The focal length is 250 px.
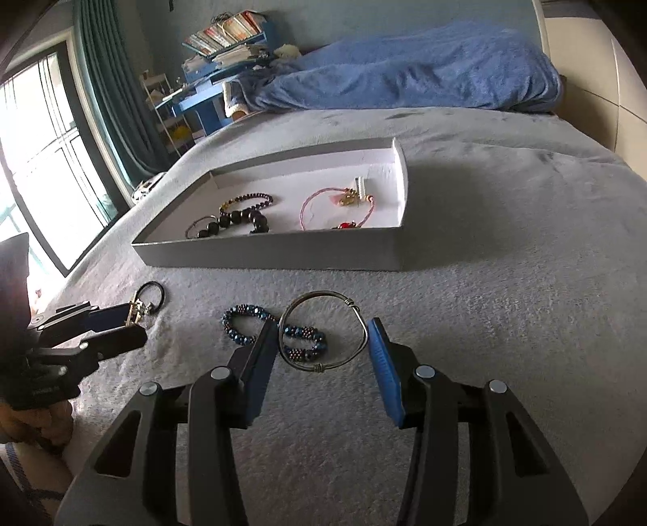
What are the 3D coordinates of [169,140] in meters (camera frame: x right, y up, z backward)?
(-1.325, 1.095, -1.683)

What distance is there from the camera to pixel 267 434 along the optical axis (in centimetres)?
10.3

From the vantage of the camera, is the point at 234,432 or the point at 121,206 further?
the point at 121,206

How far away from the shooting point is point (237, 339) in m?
0.150

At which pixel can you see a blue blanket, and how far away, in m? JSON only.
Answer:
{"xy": [404, 68], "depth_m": 0.649}

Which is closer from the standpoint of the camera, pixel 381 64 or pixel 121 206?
pixel 381 64

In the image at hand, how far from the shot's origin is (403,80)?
0.665 meters

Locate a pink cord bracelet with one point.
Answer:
[335,206]

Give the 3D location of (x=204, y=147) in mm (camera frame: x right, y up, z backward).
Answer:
(-355, 362, -639)

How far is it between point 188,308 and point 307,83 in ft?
3.231

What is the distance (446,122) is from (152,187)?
5.524 ft

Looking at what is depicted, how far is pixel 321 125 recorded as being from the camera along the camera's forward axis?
560 mm

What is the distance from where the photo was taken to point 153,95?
1374 millimetres

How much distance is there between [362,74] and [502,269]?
2.972ft

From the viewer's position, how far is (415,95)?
2.195 feet

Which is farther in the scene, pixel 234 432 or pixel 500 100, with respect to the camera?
pixel 500 100

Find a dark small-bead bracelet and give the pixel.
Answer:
(246,202)

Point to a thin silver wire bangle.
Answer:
(323, 336)

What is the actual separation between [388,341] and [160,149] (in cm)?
229.9

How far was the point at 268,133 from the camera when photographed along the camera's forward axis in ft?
2.063

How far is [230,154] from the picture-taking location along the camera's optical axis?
0.551 meters
